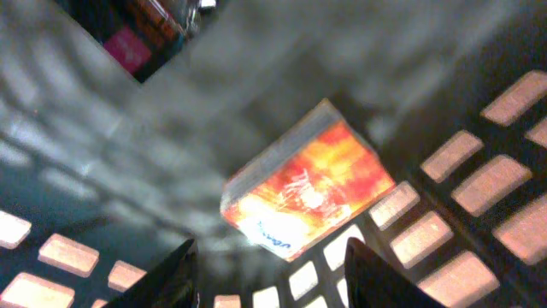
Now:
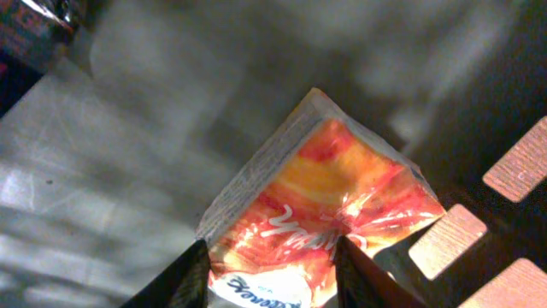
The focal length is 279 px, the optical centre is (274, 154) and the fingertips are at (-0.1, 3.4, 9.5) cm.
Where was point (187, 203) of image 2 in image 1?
[226, 159]
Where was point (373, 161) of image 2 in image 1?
[358, 148]
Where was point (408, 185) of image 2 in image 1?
[375, 165]
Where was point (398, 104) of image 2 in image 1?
[377, 113]
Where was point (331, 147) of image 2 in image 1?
[337, 136]
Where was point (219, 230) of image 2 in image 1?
[252, 183]
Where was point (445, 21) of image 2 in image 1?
[416, 60]
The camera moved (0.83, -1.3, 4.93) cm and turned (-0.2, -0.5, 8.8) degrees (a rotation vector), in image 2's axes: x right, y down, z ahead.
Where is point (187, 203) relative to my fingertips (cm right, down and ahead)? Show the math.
Same point in image 1: (226, 159)
Lens distortion: small
Without the rotation = (226, 159) rotated by (0.2, 0.5, -8.8) degrees = (230, 165)
Disparity in x = 230 - 187 = 43 px
Pixels from centre = 230 - 274 = -44 px
Depth = (focal length * move right - pixels from centre * move ahead) / disparity = (279 * 0.83 - (-44) * 4.93) / 43 = (231.57 - (-216.92)) / 43 = 448.49 / 43 = 10.4 cm
Right of the camera = (x - centre x) * depth / focal length = (187 - 274) * 10.4 / 279 = -3.2 cm
Down from the camera = (y - centre y) * depth / focal length = (203 - 154) * 10.4 / 279 = 1.8 cm
From the fingertips = (right, down, depth) - fingertips = (-3.2, 1.8, 10.4) - (-0.1, 3.4, 9.5) = (-3.1, -1.6, 0.9) cm
Between the fingers? maybe
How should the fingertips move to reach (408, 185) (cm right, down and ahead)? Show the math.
Same point in image 1: (375, 165)
Lens distortion: small
Without the rotation = (375, 165) rotated by (0.2, 0.5, -8.8) degrees = (378, 148)
Disparity in y = 148 - 185 = -37 px
Pixels from centre = 148 - 154 = -6 px
Depth = (focal length * move down - pixels from centre * move ahead) / disparity = (279 * (-1.3) - (-6) * 4.93) / (-37) = (-362.7 - (-29.58)) / (-37) = -333.12 / (-37) = 9.0 cm
Right of the camera = (x - centre x) * depth / focal length = (408 - 274) * 9.0 / 279 = 4.3 cm
Down from the camera = (y - centre y) * depth / focal length = (185 - 154) * 9.0 / 279 = 1.0 cm
From the fingertips = (right, down, depth) - fingertips = (4.3, 1.0, 9.0) - (-0.1, 3.4, 9.5) = (4.4, -2.4, -0.5) cm
Between the fingers? no
